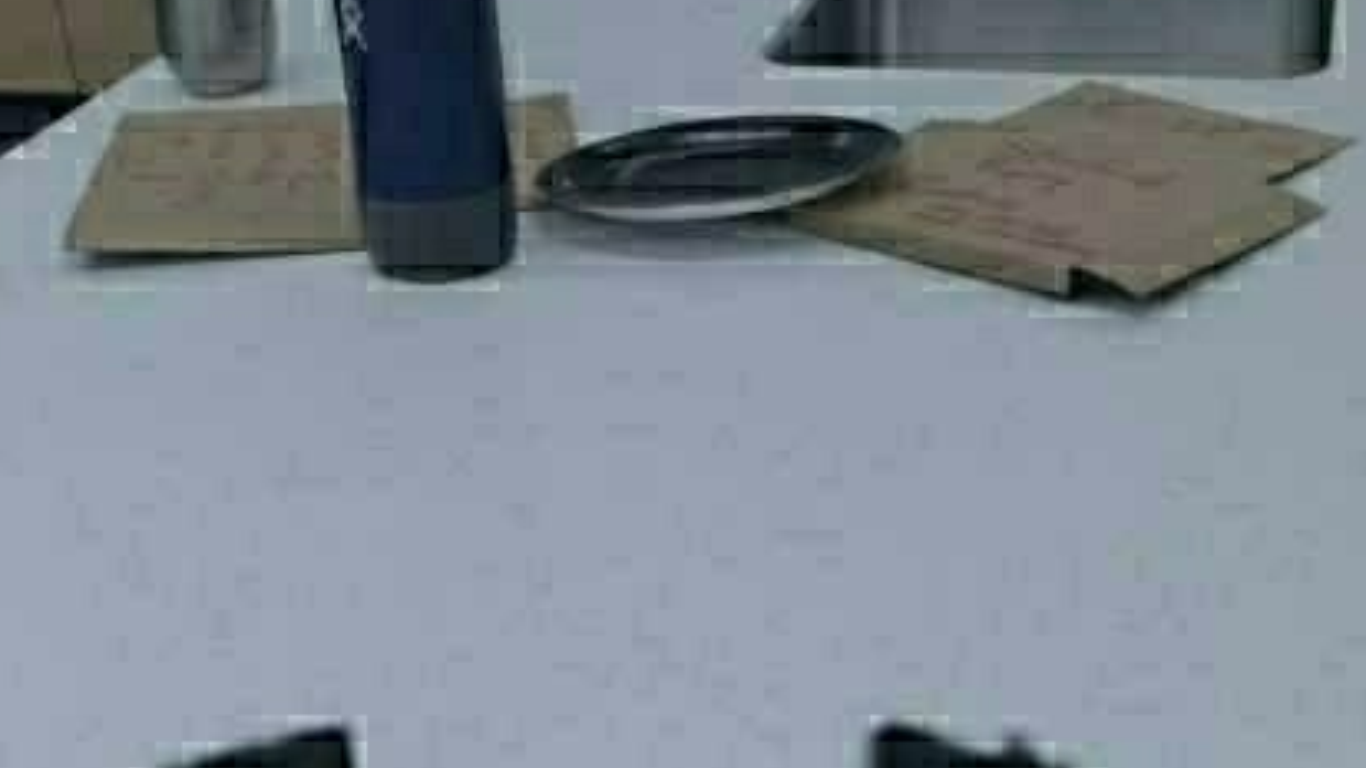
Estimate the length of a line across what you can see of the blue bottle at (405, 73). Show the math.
Physical size ≈ 8.1 cm
Opposite edges: (345, 79), (500, 64)
Apparent size = sqrt((500 - 345)^2 + (79 - 64)^2) = 156 px
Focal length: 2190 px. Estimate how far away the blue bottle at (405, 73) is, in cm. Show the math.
Depth = focal length * physical size / apparent size = 2190 * 8.1 / 156 = 113.7 cm
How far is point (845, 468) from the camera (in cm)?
97.2
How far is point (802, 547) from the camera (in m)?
0.92
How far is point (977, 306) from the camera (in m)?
1.11
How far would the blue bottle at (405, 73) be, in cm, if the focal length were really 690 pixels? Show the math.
Depth = focal length * physical size / apparent size = 690 * 8.1 / 156 = 35.8 cm
